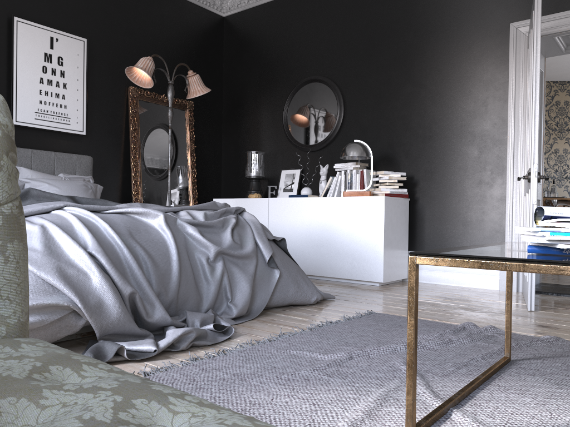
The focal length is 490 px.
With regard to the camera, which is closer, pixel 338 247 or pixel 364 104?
pixel 338 247

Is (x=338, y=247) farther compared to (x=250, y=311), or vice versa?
(x=338, y=247)

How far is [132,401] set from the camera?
1.87ft

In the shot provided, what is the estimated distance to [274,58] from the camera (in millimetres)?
6488

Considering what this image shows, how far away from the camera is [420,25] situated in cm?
523

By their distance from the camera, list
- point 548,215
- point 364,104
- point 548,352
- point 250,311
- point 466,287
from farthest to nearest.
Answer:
point 364,104 > point 466,287 > point 250,311 > point 548,352 > point 548,215

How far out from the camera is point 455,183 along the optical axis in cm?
500

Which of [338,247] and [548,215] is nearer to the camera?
[548,215]

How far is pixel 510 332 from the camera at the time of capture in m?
2.29

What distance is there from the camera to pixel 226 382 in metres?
1.94

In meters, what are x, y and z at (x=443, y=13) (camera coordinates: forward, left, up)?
(5.07, -1.63, 2.16)

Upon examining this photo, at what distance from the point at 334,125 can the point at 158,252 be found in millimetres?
3522

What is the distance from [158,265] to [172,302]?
0.22 metres

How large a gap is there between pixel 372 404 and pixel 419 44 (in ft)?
14.7

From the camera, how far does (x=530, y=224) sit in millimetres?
3610

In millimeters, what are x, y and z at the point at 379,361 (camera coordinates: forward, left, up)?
(2273, -437, -635)

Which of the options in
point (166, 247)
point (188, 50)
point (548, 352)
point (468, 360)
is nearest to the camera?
point (468, 360)

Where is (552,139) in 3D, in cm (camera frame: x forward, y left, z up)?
(1137, -616, 194)

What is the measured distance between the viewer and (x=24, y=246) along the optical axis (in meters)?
1.01

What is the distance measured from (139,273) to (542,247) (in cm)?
193

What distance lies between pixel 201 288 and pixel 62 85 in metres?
3.37

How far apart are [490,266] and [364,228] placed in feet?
11.8

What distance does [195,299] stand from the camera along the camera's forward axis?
2.97 meters
